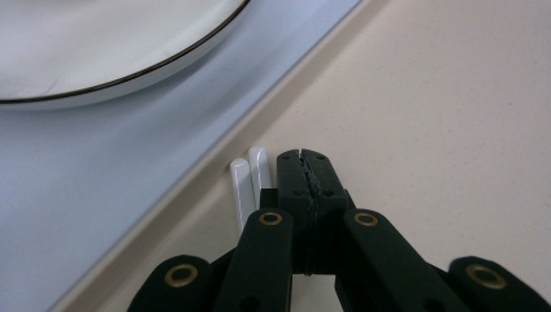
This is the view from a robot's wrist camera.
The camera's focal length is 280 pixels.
[INFO] farther object (the surface at 394,186 | the surface at 95,96): the surface at 394,186
[INFO] viewer distance to the surface at 146,135: 0.124 m
[INFO] larger camera distance the surface at 389,92 or the surface at 198,248: the surface at 389,92
[INFO] the surface at 37,126 depth (from camera): 0.121 m
[INFO] the surface at 250,113 depth from viewpoint: 0.117 m
